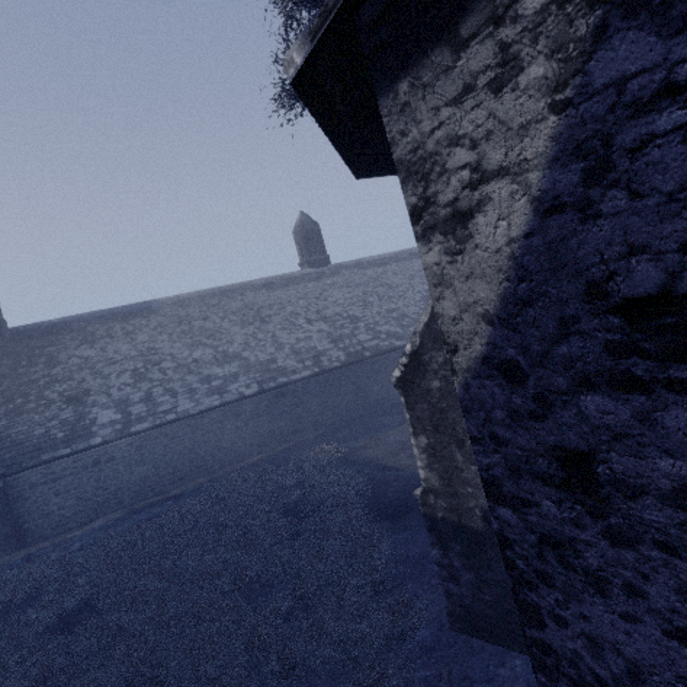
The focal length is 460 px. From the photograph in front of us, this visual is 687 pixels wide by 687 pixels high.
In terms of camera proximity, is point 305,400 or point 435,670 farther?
point 305,400

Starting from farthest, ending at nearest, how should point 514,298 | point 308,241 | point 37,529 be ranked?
point 308,241
point 37,529
point 514,298

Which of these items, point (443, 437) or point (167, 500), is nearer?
point (443, 437)

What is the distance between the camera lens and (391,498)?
1324cm

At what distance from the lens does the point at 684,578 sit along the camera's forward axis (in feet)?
8.19

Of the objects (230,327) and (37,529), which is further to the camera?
(230,327)

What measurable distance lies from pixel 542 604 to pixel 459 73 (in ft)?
11.8

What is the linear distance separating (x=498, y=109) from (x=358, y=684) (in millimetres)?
7325

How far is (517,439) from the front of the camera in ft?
10.5

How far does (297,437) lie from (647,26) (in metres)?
22.4

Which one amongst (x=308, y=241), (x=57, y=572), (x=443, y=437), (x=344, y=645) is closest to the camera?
(x=443, y=437)

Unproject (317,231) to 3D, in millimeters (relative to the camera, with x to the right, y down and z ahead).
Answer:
(-1874, -7874, 32008)

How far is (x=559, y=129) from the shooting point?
2.37 metres

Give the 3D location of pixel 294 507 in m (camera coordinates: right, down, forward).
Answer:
(-1.54, 4.97, 14.48)

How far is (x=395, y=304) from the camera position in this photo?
2970cm

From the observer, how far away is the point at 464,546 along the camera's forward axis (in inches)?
280

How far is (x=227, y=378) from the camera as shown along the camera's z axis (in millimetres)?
22660

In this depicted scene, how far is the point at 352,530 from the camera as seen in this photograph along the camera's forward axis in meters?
11.0

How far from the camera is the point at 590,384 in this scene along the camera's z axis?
263 centimetres

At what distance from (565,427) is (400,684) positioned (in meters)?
5.88

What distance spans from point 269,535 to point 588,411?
10960 mm

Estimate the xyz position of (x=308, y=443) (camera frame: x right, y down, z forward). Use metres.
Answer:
(-1.66, 4.60, 21.90)

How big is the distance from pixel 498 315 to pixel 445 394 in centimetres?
382
